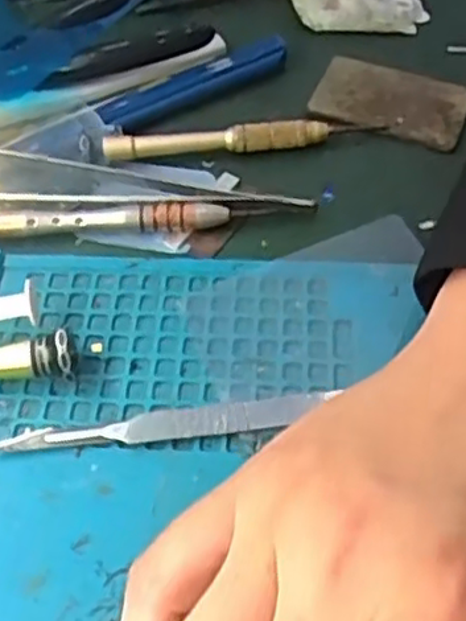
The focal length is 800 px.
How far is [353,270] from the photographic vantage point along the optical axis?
0.269m

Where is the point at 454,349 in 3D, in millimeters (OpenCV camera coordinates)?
(56, 10, 203)

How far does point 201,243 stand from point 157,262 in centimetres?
1.8

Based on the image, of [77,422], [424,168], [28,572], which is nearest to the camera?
[28,572]

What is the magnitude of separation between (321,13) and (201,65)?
0.060 metres

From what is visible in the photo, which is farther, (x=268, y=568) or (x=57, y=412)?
(x=57, y=412)

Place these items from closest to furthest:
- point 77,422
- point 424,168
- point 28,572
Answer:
1. point 28,572
2. point 77,422
3. point 424,168

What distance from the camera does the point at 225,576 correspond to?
0.175 m

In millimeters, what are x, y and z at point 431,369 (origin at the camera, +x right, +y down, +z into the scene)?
(50, 15, 203)

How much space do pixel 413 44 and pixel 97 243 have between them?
164mm

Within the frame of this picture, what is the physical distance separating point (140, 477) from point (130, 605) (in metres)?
0.050

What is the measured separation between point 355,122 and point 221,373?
0.121 meters

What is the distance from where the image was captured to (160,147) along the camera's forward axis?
295mm

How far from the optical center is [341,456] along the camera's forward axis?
0.183 m

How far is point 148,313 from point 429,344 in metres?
0.095

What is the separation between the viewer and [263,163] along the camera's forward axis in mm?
300

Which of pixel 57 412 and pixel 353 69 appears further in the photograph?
pixel 353 69

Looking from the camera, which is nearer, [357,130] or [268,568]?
[268,568]

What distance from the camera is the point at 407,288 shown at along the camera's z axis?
0.264 meters

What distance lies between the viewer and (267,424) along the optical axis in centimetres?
23.8

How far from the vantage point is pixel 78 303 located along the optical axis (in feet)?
0.874

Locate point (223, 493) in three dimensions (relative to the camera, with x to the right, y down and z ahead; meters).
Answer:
(-0.002, 0.044, 0.197)

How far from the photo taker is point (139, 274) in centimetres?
27.0
